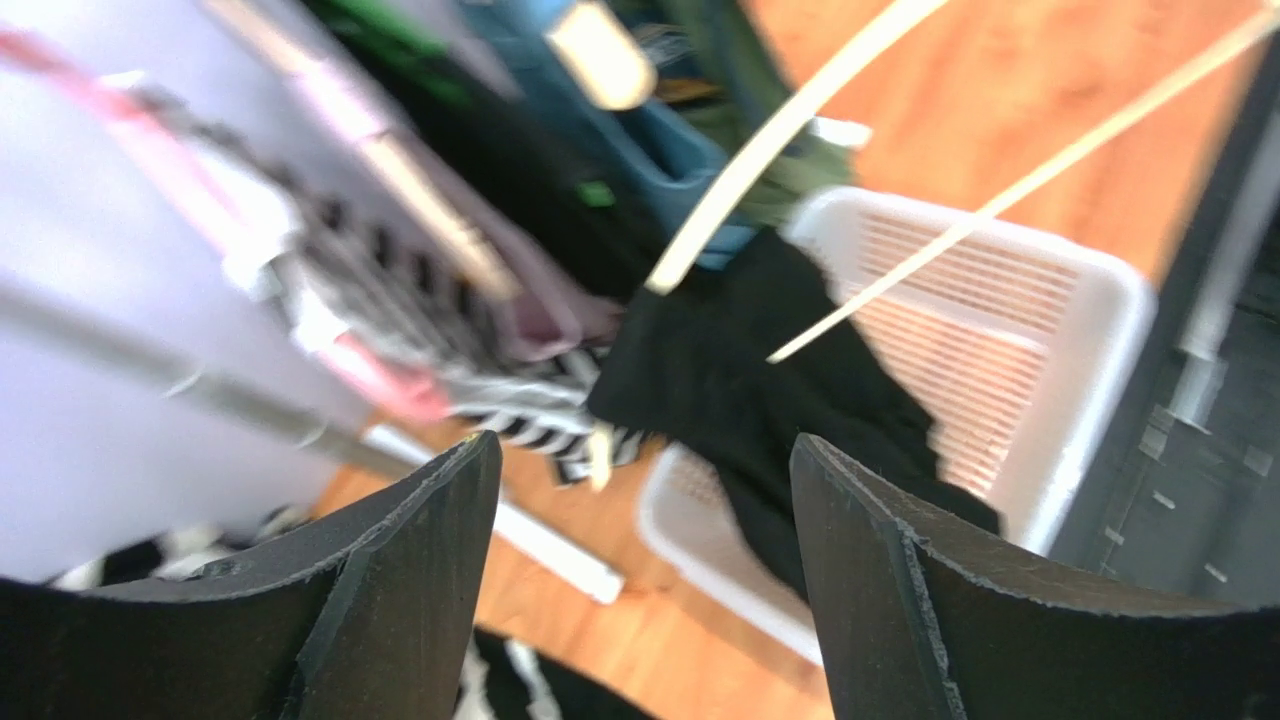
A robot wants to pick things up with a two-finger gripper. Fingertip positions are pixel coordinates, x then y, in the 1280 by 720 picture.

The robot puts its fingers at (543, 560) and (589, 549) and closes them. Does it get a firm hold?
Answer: No

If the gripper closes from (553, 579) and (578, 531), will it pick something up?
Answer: Yes

